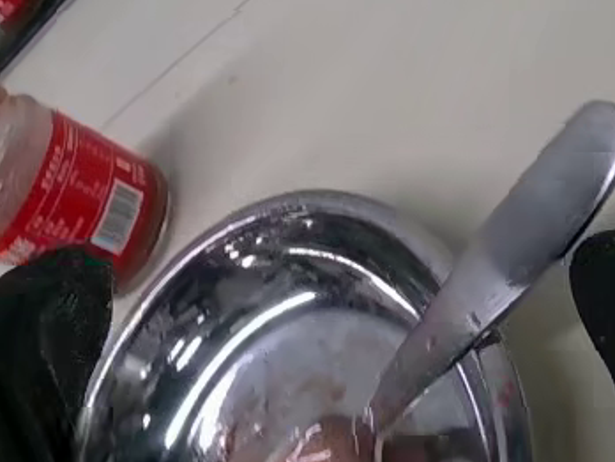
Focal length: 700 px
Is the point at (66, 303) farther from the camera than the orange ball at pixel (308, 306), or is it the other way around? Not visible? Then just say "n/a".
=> n/a
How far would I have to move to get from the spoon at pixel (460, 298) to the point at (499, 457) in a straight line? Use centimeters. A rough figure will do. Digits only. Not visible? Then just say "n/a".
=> 3
